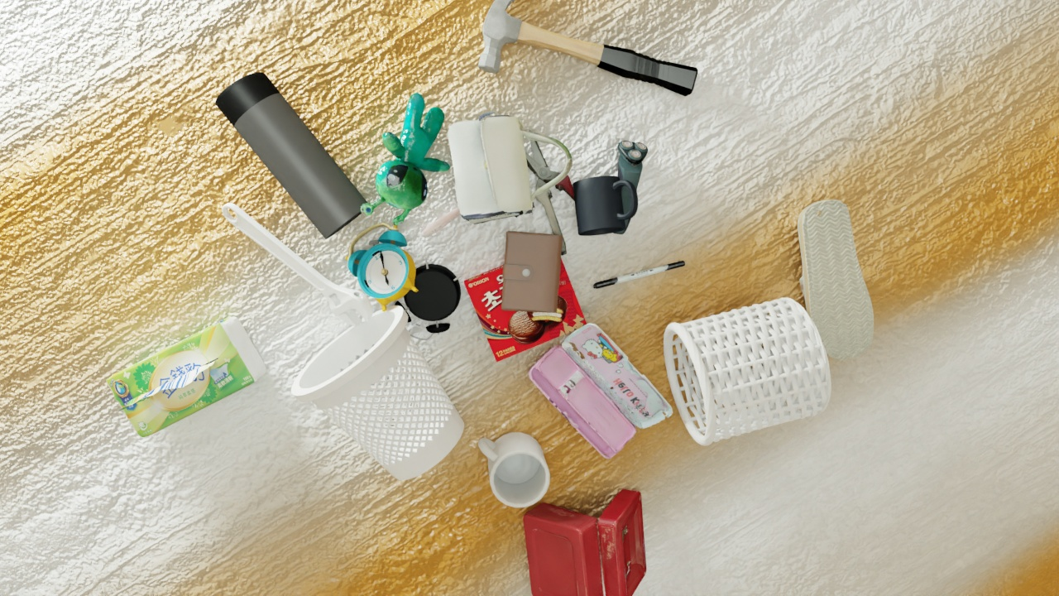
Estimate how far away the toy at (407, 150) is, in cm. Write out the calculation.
Edge pixels: (441, 109), (365, 214)
Physical span ~ 19.1 cm
Span in pixels = sqrt((441 - 365)**2 + (214 - 109)**2) = 130 px
Focal length ~ 760 px
Depth = focal length * physical span / span in pixels = 760 * 19.1 / 130 = 111.7 cm
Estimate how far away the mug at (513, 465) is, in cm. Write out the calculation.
Edge pixels: (506, 433), (529, 507)
Physical span ~ 12.1 cm
Span in pixels = sqrt((529 - 506)**2 + (507 - 433)**2) = 77 px
Depth = focal length * physical span / span in pixels = 760 * 12.1 / 77 = 119.4 cm
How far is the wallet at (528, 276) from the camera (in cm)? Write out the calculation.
Edge pixels: (531, 232), (531, 312)
Physical span ~ 12.1 cm
Span in pixels = 312 - 232 = 80 px
Depth = focal length * physical span / span in pixels = 760 * 12.1 / 80 = 115.0 cm
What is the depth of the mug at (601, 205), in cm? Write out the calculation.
Edge pixels: (575, 205), (637, 205)
Physical span ~ 9.2 cm
Span in pixels = 637 - 575 = 62 px
Depth = focal length * physical span / span in pixels = 760 * 9.2 / 62 = 112.8 cm
